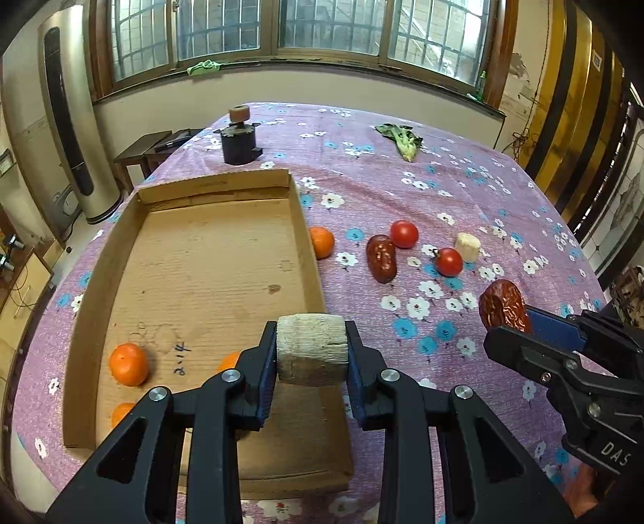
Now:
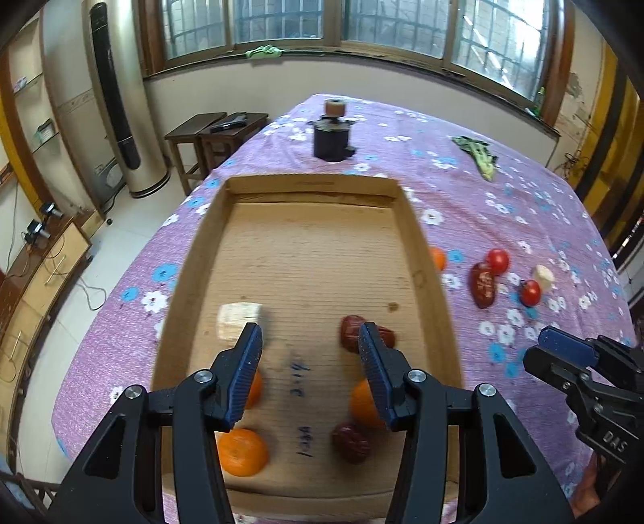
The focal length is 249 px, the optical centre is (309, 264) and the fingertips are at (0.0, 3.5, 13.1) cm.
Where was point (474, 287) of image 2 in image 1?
[371, 262]
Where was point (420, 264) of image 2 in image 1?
[301, 245]
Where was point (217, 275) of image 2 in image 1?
[126, 275]
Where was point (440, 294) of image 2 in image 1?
[314, 271]
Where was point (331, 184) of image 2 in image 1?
[225, 183]
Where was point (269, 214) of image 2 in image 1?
[174, 218]
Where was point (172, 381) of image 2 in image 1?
[87, 368]
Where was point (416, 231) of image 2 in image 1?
[299, 215]
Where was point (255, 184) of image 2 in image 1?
[161, 192]
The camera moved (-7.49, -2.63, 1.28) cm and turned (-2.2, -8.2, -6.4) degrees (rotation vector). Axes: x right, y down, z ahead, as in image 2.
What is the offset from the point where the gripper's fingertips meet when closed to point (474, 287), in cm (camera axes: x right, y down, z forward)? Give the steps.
Same point in image 1: (371, 262)
Lens distortion: too large to triangulate
Estimated depth ≈ 20.9 cm
Right of the camera ≈ 16.5 cm
Down from the camera ≈ 2.3 cm
From the fingertips = (right, down, depth) − fingertips = (16.5, 2.3, 20.9) − (0.0, 3.5, 13.1) = (16.5, -1.2, 7.8) cm
Between the fingers? no
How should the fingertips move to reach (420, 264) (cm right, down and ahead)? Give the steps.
Same point in image 1: (301, 245)
Lens distortion: too large to triangulate
Estimated depth ≈ 21.5 cm
Right of the camera ≈ 10.3 cm
Down from the camera ≈ 0.0 cm
From the fingertips = (right, down, depth) − fingertips = (10.3, 0.0, 21.5) − (0.0, 3.5, 13.1) = (10.3, -3.5, 8.4) cm
Between the fingers? no
